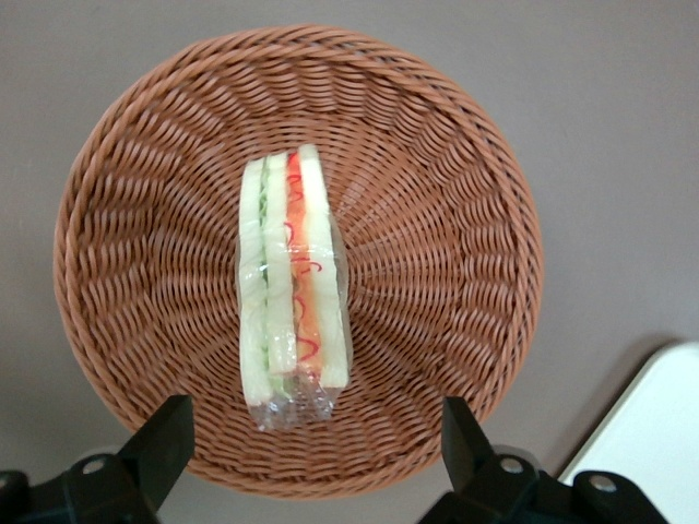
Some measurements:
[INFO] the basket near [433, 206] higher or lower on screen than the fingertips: higher
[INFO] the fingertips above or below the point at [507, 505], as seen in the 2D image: above
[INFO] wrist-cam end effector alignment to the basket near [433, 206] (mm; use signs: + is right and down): (68, -72)
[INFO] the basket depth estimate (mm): 290
